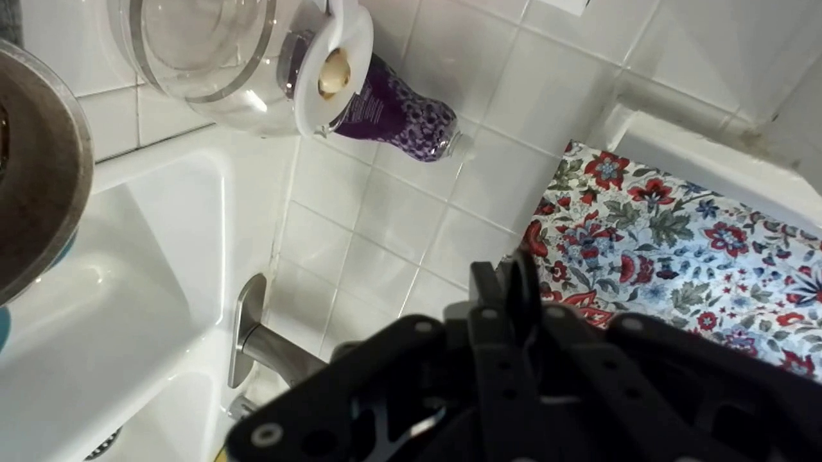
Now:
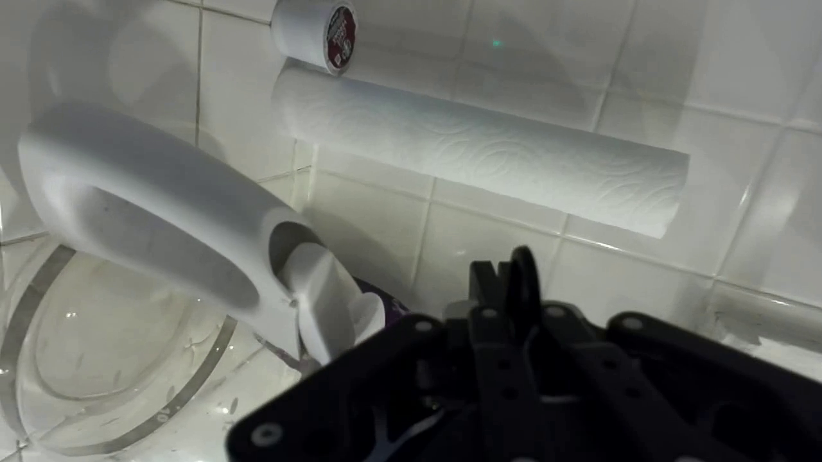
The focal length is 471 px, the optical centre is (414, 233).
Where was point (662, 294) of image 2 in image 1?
[584, 80]
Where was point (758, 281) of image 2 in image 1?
[651, 71]
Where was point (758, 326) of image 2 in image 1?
[645, 107]
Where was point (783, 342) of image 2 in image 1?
[656, 116]
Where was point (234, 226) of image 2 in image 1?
out of view
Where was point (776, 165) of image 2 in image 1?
out of view
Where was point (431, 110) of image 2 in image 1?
out of view
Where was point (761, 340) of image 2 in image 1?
[641, 111]
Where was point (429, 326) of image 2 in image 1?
on the gripper
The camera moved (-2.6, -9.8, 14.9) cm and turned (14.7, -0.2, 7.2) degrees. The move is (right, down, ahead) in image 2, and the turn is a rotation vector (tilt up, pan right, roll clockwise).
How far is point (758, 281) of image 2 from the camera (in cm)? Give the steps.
Match in image 1: (651, 71)
Lens distortion: small
Without the rotation = (651, 71) rotated by (-14.7, 0.2, -7.2) degrees = (625, 171)
Disparity in x = 625 − 758 = -133 px
Pixels from centre = 625 − 414 = 211 px
Depth = (focal length × move right − pixels from centre × move ahead) / disparity = (471 × (-2.6) − 211 × 14.9) / (-133) = (-1224.6 − 3143.9) / (-133) = -4368.5 / (-133) = 32.8 cm
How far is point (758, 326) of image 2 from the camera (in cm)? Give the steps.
Match in image 1: (645, 107)
Lens distortion: small
Without the rotation = (645, 107) rotated by (-14.7, 0.2, -7.2) degrees = (628, 204)
Disparity in x = 628 − 758 = -130 px
Pixels from centre = 628 − 414 = 214 px
Depth = (focal length × move right − pixels from centre × move ahead) / disparity = (471 × (-2.6) − 214 × 14.9) / (-130) = (-1224.6 − 3188.6) / (-130) = -4413.2 / (-130) = 33.9 cm
